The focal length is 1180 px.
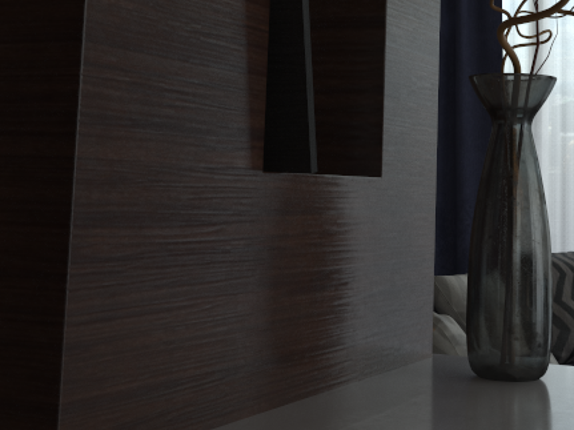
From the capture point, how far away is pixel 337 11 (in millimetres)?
1369

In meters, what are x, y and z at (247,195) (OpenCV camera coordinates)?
(-0.04, -0.02, 1.08)

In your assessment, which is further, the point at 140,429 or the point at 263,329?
the point at 263,329

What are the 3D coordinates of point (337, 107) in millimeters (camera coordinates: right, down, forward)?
(59, -125, 1370)

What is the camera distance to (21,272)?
88cm

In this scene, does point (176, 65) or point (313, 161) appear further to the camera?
point (313, 161)

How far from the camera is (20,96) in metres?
0.88

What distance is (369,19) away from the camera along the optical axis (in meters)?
1.35

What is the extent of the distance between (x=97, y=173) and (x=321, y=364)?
16.8 inches

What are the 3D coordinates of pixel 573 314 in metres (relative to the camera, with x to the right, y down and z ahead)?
(1.10, 0.38, 4.58)

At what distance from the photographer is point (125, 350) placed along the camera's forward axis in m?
0.93

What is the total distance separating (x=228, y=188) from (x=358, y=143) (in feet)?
1.12

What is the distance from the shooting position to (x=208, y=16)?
1.00 metres

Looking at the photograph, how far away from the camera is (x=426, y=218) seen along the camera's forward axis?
147cm

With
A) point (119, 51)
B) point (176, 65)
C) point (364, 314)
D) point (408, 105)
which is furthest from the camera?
point (408, 105)

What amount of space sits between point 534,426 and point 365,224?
322mm

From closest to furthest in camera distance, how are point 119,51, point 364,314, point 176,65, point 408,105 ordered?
1. point 119,51
2. point 176,65
3. point 364,314
4. point 408,105

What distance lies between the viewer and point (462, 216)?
229 inches

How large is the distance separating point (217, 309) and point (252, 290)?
60mm

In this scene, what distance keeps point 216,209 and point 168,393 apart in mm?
157

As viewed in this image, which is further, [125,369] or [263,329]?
[263,329]

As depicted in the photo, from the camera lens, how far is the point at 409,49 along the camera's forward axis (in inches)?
55.4

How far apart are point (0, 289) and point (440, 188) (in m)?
5.10
